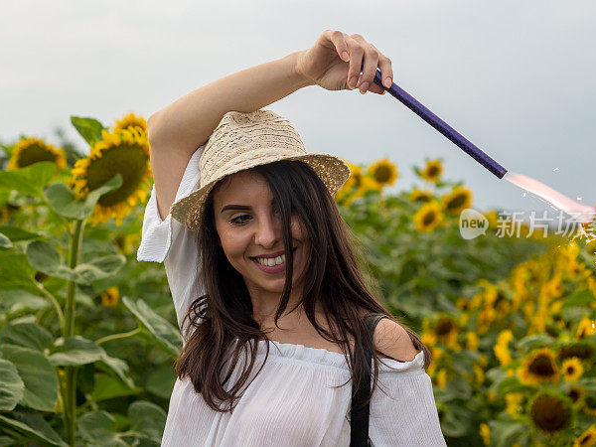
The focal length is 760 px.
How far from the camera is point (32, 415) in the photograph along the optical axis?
1.61 m

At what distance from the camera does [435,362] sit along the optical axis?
313cm

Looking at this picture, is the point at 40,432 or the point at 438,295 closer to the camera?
the point at 40,432

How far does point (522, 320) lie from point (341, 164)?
266 cm

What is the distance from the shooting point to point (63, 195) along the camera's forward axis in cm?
175

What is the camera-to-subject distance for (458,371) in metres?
3.12

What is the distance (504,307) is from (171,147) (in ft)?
8.47

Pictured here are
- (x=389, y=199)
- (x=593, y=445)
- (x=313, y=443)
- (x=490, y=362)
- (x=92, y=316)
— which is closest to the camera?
(x=313, y=443)

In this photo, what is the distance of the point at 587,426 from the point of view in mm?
2325

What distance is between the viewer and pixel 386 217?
466cm

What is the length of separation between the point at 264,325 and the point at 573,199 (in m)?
0.59

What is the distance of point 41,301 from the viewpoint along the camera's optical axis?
6.63 feet

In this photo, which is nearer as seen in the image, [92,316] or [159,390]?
[159,390]

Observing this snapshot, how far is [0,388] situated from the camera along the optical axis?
1384 millimetres

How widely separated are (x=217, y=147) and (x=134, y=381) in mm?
1508

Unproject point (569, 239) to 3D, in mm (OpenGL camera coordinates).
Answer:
(441, -27, -1252)

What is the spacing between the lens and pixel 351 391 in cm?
128

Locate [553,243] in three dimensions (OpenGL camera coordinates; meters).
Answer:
(0.43, -0.03, -1.29)

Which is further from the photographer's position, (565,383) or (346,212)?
(346,212)

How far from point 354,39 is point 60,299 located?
4.36ft

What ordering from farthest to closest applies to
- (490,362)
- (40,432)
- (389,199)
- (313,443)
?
(389,199), (490,362), (40,432), (313,443)

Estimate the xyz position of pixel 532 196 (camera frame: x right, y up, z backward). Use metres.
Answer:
(0.37, 0.04, -1.20)

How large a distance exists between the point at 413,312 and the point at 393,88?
215cm
